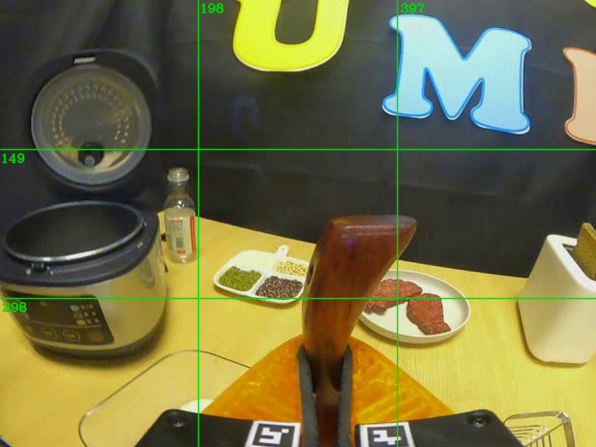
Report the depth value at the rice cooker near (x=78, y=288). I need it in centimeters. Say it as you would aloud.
Twenty-five centimetres
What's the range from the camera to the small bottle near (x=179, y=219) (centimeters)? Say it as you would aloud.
Fifty-six centimetres
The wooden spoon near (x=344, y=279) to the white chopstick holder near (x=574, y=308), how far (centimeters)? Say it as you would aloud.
Forty centimetres
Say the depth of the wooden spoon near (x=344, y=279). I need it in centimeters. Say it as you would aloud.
Ten centimetres
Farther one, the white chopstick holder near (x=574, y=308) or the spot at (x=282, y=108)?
The spot at (x=282, y=108)
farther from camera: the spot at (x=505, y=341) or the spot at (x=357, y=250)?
The spot at (x=505, y=341)
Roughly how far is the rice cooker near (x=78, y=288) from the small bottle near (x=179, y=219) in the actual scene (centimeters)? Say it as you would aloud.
Thirty-two centimetres
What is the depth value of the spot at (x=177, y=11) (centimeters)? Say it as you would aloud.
Sixty-four centimetres
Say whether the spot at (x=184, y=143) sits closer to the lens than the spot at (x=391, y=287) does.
No
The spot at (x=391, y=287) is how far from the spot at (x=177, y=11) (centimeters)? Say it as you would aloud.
Ninety-eight centimetres
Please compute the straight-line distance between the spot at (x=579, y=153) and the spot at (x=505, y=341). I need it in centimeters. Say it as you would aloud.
Sixty-two centimetres
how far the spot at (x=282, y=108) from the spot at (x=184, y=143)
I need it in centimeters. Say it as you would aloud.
Thirty-one centimetres
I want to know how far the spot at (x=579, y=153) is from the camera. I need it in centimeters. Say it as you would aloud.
Fifty-five centimetres
